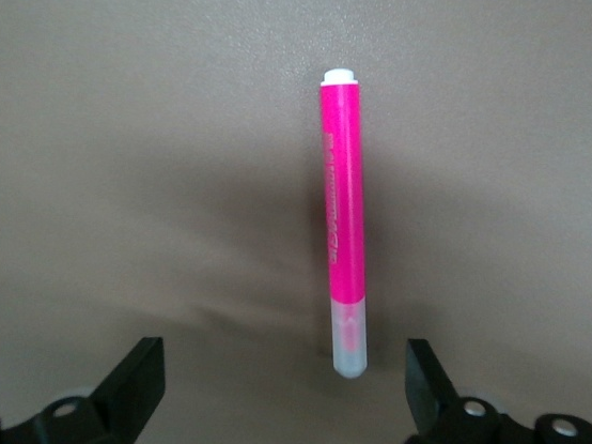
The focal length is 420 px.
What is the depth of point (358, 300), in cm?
16.7
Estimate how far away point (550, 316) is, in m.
0.184
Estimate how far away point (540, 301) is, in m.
0.183
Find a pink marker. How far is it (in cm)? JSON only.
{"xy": [341, 122], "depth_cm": 14.7}
